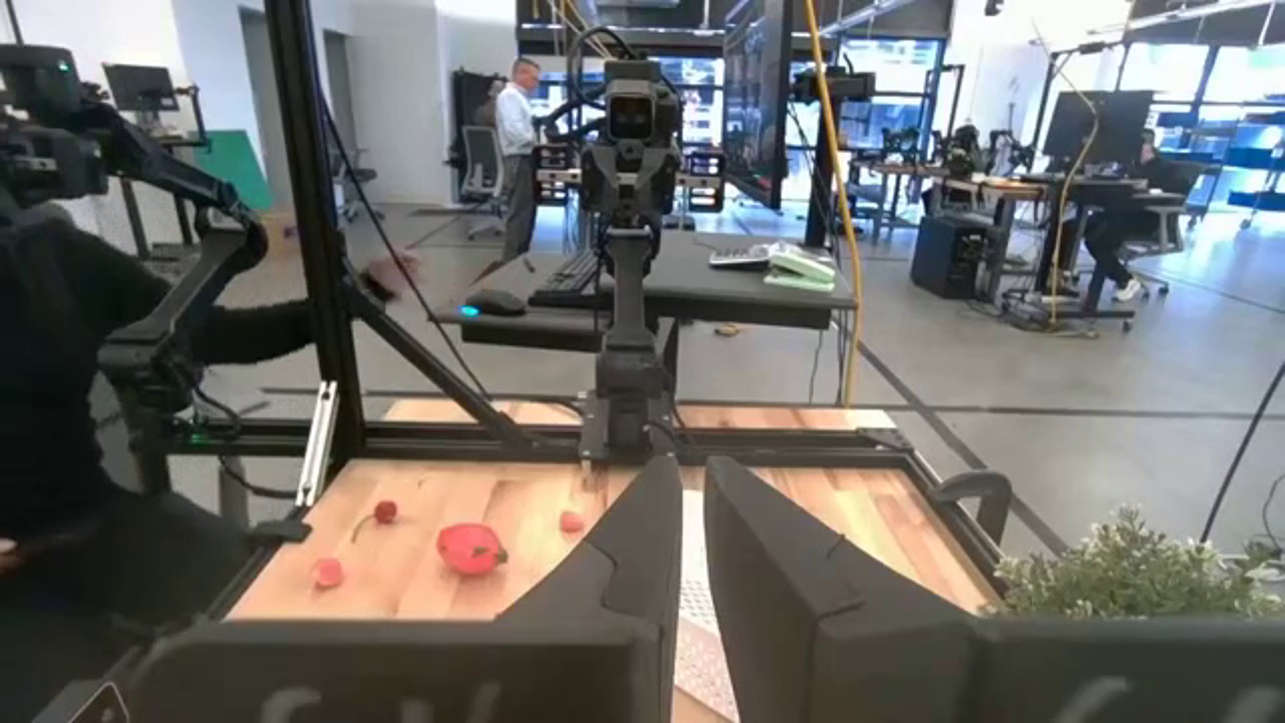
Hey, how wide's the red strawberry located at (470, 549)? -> 2.5 inches, roughly.
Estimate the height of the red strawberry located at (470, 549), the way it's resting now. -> It stands 1.7 inches high.
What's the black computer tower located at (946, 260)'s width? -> That'd be about 18.4 inches.
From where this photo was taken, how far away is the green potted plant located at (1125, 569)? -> About 13.9 inches from the camera.
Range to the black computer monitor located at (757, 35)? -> That's 45.7 inches.
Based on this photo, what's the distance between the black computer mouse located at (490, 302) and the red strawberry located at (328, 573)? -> Around 27.6 inches, point to point.
